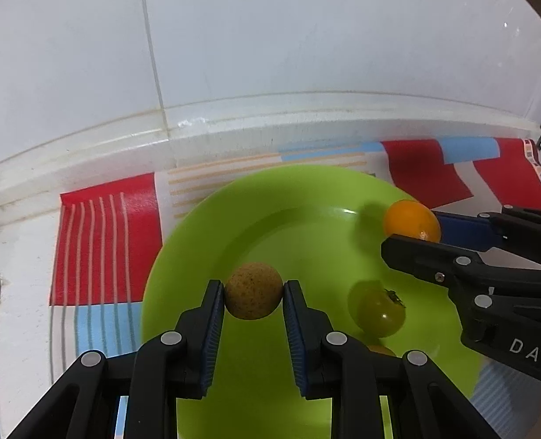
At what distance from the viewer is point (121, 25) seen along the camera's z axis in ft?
0.374

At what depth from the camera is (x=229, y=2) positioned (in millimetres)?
125

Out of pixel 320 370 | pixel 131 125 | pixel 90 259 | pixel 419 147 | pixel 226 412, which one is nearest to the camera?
pixel 320 370

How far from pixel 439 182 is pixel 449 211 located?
35 mm

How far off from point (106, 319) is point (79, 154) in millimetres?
126

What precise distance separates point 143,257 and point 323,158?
0.155 metres

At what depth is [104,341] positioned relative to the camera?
0.408 feet

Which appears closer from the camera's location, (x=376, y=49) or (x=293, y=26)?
(x=293, y=26)

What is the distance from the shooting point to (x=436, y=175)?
0.770ft

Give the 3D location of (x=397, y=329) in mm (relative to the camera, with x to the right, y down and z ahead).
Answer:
(72, 61, 130)

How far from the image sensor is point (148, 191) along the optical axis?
7.24 inches

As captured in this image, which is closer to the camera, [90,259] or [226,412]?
[226,412]

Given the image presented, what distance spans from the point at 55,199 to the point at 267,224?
182 mm

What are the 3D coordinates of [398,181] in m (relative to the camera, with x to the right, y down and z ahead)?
(0.116, -0.034, 0.223)

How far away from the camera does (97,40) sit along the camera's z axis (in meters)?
0.114

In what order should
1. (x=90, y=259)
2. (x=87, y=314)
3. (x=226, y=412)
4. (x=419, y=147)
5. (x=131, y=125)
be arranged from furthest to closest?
(x=419, y=147), (x=131, y=125), (x=90, y=259), (x=87, y=314), (x=226, y=412)

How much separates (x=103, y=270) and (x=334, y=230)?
0.516ft

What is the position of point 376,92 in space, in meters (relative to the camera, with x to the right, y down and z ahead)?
(0.098, -0.115, 0.213)

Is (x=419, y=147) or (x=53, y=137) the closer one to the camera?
(x=53, y=137)

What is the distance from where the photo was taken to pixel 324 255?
17.1 cm

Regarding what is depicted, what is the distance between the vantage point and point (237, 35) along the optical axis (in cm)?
14.6

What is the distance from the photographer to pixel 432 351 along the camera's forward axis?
13.2 centimetres

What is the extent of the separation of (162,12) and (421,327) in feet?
0.829
